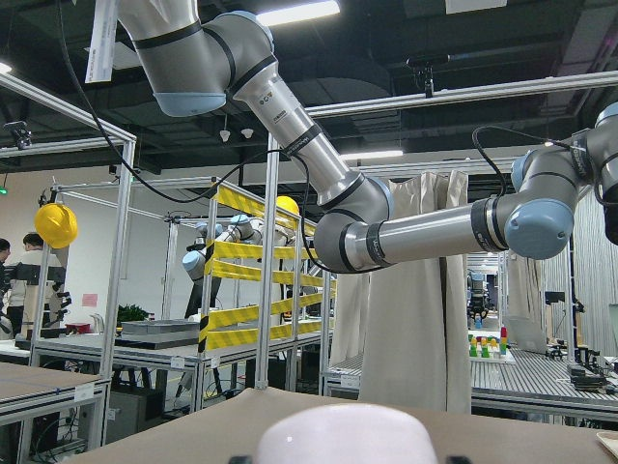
the surface at column 435, row 444 depth value - 94.6 cm
the surface at column 325, row 262 depth value - 81.4 cm
the surface at column 74, row 113 depth value - 152.9 cm
